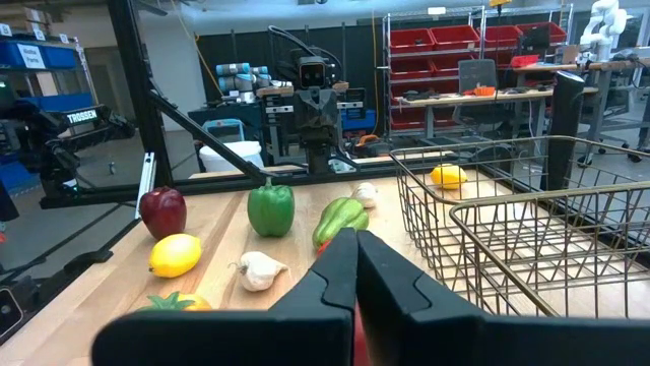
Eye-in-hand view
Left or right: which way must the jaws travel to line up with the lemon at column 175, row 257?
Answer: left
The green pepper at column 271, row 204: still ahead of the fingertips after they advance 30 inches in the direction they face? Yes or no?
Answer: No
State whether the green pepper at column 271, row 204 appears left or right of the gripper.
Answer: left
Robot self-check: advance 20 inches in gripper direction; still short of the lemon at column 175, row 257? Yes or no?
Answer: No
In this camera frame, is the lemon at column 175, row 257 above or below where the gripper is pointing, i.e. should it move up or down?
Answer: down
